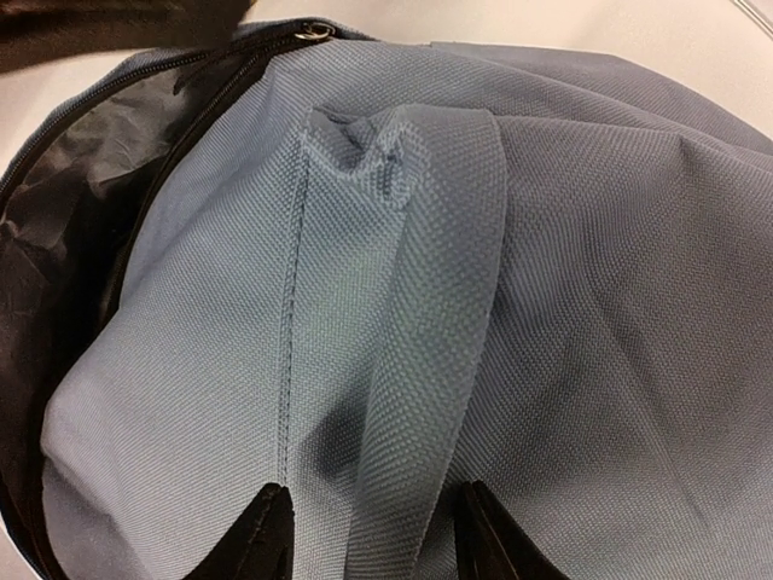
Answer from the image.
<question>Find the gripper displacement, left-right and up-down in the camera view, that aligns it with the slate-blue woven cloth backpack located at (482, 303). Report lengths in cm. Roughly is fine.</question>
<answer>2 centimeters right, 5 centimeters up</answer>
